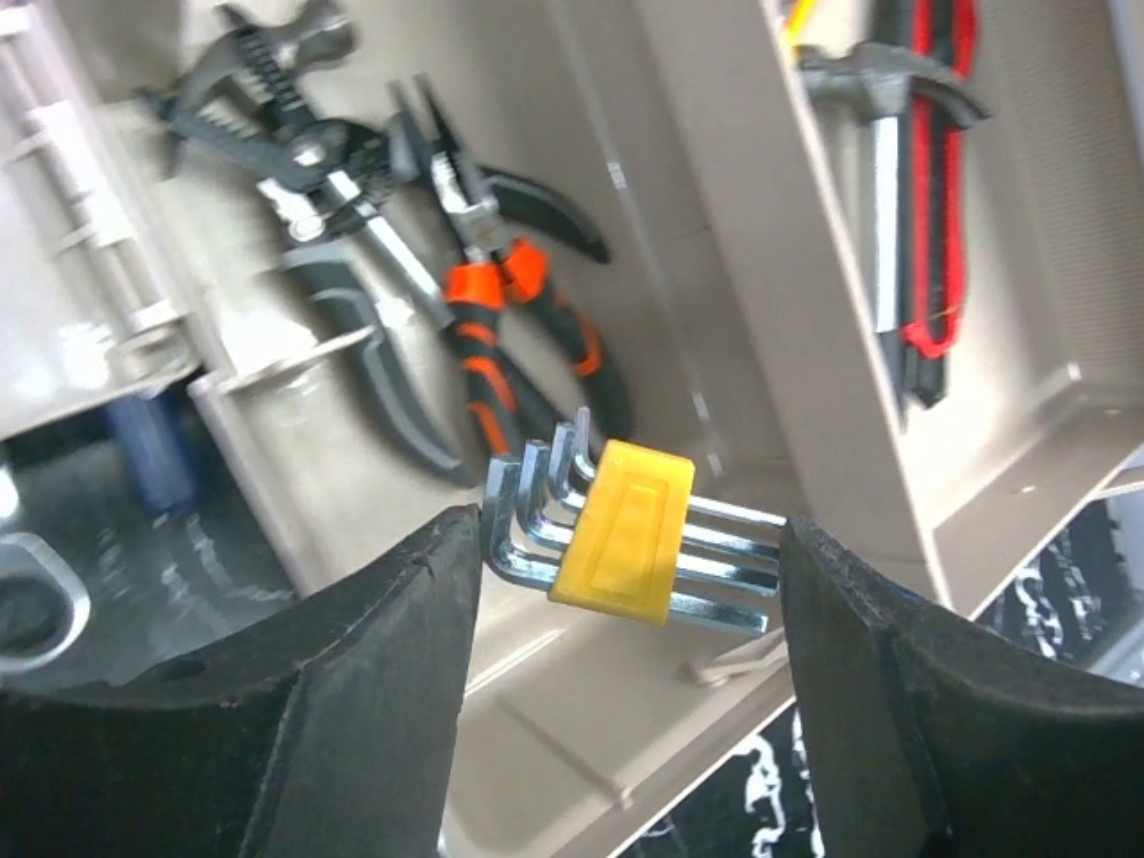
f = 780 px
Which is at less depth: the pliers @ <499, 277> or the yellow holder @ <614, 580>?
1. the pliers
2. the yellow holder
2. the yellow holder

